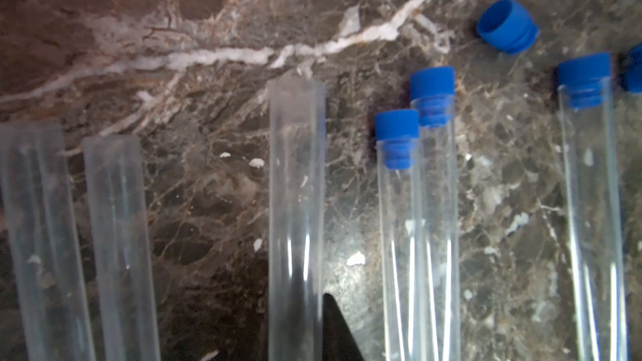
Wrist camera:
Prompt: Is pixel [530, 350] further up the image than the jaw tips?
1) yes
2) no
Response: 2)

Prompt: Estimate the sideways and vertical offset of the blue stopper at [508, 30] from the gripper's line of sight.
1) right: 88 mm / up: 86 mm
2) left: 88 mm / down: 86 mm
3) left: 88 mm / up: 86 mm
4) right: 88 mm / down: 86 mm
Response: 1)

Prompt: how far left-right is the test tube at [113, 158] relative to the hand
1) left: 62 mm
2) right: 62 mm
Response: 1)

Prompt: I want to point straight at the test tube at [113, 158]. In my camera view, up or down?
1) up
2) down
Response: 1)

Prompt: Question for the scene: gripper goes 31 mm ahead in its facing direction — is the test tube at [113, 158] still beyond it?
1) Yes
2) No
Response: 2)

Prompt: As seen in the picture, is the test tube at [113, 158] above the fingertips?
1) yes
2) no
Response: 1)

